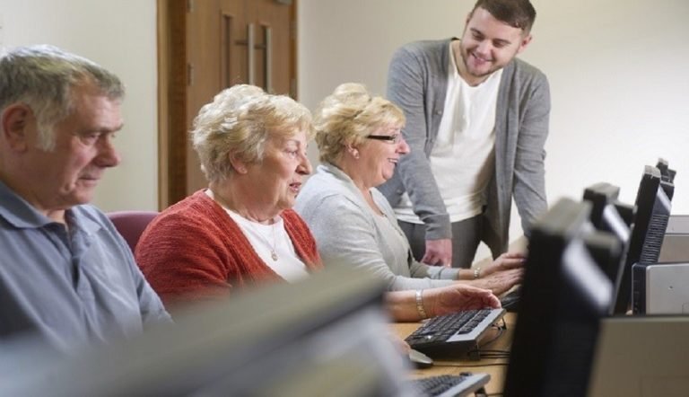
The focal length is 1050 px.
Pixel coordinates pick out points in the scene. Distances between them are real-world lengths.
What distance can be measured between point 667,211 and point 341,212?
0.80 meters

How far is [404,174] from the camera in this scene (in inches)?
136

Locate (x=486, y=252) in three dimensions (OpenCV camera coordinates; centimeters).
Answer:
(77, 29, 566)

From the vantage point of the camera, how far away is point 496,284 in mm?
2635

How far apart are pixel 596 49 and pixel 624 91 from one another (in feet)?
0.89

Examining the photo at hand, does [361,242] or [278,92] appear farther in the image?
[278,92]

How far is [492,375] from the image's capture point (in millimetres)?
1943

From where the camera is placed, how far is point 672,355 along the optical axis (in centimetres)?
125

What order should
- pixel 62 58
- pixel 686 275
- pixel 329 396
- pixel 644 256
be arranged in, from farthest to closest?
pixel 644 256, pixel 686 275, pixel 62 58, pixel 329 396

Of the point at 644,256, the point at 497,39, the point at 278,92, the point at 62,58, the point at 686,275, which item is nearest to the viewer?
the point at 62,58

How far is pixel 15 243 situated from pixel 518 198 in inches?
95.7

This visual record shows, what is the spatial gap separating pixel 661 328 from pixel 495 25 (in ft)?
7.28

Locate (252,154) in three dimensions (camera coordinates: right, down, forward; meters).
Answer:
(-0.20, -0.10, 2.32)

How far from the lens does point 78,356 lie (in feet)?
1.39

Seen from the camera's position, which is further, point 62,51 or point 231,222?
point 231,222

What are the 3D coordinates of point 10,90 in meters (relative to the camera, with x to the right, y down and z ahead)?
(-0.51, -0.16, 1.60)

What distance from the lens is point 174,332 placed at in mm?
452

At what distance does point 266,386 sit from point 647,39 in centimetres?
551

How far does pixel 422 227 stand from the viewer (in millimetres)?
3514

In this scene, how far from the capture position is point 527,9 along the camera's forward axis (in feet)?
11.2

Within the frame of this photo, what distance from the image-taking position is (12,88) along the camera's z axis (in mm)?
1602

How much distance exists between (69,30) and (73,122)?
1.88m

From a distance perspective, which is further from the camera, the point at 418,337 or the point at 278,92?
the point at 278,92
